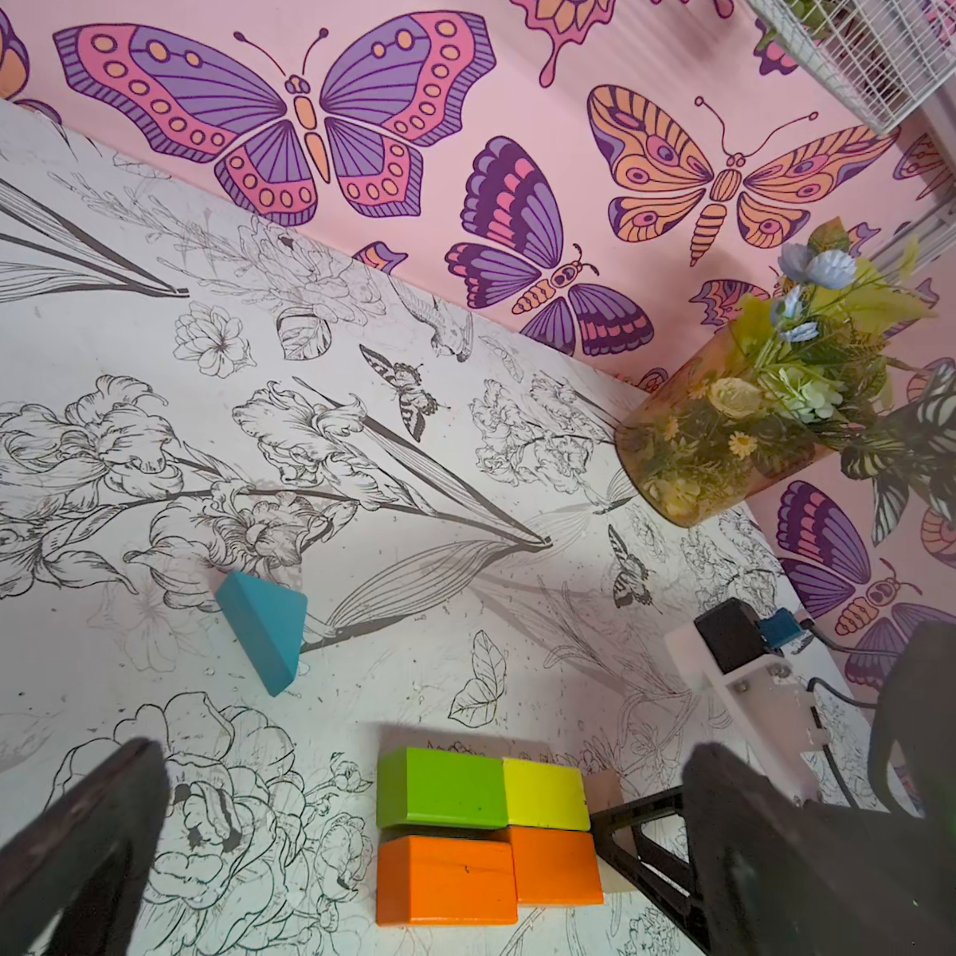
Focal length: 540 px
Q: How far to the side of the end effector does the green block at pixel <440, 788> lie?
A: right 0.6cm
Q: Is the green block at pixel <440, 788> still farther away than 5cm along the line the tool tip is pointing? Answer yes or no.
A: yes
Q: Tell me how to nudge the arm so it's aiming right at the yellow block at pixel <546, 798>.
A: right 6.4cm, down 19.6cm
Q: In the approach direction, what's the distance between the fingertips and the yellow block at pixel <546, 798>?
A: approximately 12.4cm
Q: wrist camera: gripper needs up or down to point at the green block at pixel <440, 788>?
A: down
